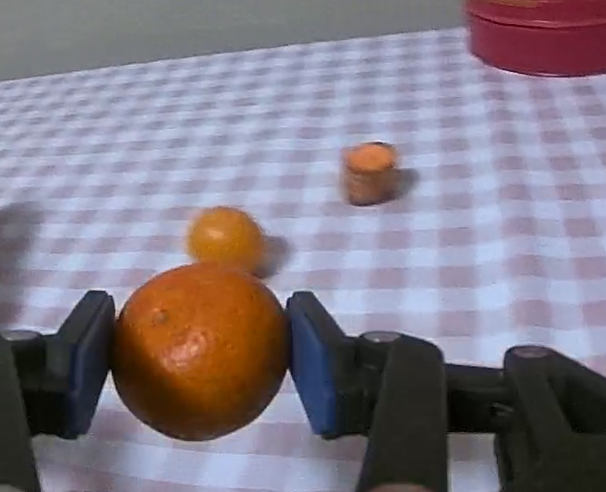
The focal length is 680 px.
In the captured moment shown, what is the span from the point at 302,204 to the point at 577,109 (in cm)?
18.1

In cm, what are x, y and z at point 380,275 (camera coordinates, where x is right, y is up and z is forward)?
(3.4, -1.3, 29.9)

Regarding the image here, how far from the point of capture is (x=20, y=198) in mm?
416

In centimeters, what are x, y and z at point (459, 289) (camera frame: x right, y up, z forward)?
(6.5, -1.9, 28.1)

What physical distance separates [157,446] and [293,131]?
0.249 m

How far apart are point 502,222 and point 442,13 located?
316 mm

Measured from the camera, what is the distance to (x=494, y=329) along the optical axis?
0.845 feet

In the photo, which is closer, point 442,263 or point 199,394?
point 199,394

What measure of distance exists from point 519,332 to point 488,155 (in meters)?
0.141

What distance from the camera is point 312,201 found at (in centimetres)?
35.9

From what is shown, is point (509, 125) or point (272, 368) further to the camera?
point (509, 125)

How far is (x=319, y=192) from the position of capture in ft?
1.198

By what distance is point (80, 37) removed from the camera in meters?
0.647

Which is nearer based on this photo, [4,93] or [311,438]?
[311,438]

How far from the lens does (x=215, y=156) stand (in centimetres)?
42.3

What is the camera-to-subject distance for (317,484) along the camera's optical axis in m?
0.213

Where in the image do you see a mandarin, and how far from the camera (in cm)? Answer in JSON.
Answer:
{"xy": [201, 353], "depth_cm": 12.4}

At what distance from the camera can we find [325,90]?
0.478m
